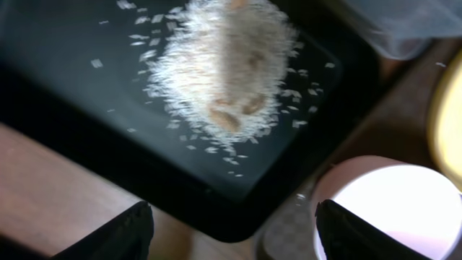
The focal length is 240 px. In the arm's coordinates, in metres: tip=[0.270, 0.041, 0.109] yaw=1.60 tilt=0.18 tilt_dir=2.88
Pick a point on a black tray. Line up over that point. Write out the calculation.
Black tray: pixel (60, 94)
Where the gripper would land: (225, 132)
Error right in the picture ≈ -0.138 m
Error up in the picture ≈ 0.033 m
Picture right, in the arm's axes = (cos(yaw), sin(yaw)) = (cos(1.60), sin(1.60)) = (-0.029, 1.000)
Picture up, in the arm's axes = (-sin(yaw), cos(yaw)) = (-1.000, -0.029)
Move = error right × picture right + error up × picture up = -0.138 × (-0.029, 1.000) + 0.033 × (-1.000, -0.029) = (-0.029, -0.139) m
New position = tip + move = (0.270, 0.041) + (-0.029, -0.139) = (0.241, -0.098) m
Distance to move = √((-0.029)² + (-0.139)²) = 0.142 m
Lined up before the move (within 0.02 m)? 0.142 ≥ 0.02, so no
